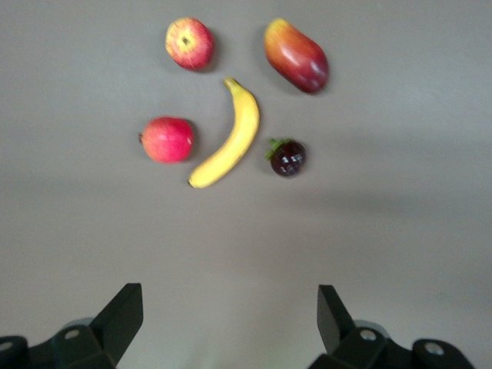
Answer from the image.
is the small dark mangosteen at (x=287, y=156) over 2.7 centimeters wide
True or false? true
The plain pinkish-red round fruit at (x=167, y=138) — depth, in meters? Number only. 0.454
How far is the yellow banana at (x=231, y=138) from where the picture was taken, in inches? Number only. 19.0
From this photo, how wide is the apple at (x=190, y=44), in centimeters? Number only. 6.9
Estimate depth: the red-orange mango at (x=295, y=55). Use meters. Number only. 0.424
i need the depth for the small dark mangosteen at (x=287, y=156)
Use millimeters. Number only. 465
